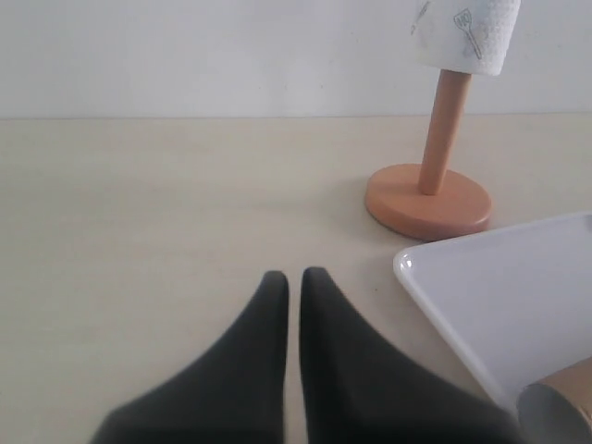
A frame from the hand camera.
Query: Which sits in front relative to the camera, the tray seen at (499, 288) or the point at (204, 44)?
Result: tray seen at (499, 288)
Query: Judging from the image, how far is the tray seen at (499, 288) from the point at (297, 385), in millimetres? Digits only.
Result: 195
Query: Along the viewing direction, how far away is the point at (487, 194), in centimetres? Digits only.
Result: 48
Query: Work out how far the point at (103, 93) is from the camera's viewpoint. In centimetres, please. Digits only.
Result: 63
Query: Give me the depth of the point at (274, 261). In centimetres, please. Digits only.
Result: 40
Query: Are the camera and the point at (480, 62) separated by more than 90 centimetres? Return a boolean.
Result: false
